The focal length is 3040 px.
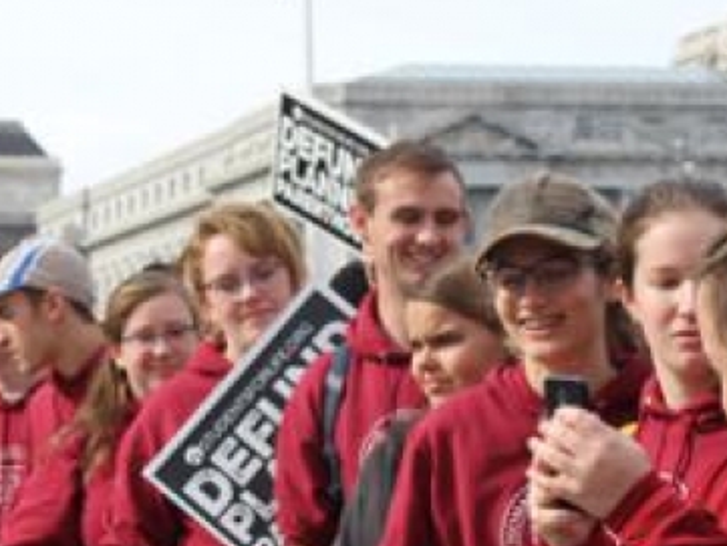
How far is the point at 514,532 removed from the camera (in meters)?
4.44

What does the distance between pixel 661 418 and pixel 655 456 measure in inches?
2.4

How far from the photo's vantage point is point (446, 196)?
5.35 meters

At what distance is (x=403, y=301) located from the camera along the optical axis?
5.26 m

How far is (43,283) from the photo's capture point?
6.71m

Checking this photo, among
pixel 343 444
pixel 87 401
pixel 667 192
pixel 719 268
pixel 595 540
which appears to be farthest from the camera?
pixel 87 401

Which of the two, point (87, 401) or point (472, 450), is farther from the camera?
point (87, 401)

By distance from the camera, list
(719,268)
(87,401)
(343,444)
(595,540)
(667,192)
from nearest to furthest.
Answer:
(719,268), (595,540), (667,192), (343,444), (87,401)

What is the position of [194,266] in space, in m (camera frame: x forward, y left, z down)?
(6.40, 0.36, -0.01)

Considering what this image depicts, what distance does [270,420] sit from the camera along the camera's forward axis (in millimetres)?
5956

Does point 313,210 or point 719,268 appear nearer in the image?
point 719,268

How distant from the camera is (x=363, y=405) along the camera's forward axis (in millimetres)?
5316

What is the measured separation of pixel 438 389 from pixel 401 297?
1.18ft

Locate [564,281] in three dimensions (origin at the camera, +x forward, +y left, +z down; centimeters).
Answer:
(447, -30, 1)

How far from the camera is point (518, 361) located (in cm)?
482

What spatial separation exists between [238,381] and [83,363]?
89cm

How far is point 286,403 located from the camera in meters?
5.74

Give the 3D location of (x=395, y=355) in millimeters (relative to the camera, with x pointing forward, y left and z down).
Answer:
(5335, -57, 145)

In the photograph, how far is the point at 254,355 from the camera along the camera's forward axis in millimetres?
5965

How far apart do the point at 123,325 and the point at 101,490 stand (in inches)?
17.0

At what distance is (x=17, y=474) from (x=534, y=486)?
11.6 feet

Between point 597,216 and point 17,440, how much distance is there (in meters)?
2.78

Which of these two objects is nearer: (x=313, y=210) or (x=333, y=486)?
(x=333, y=486)
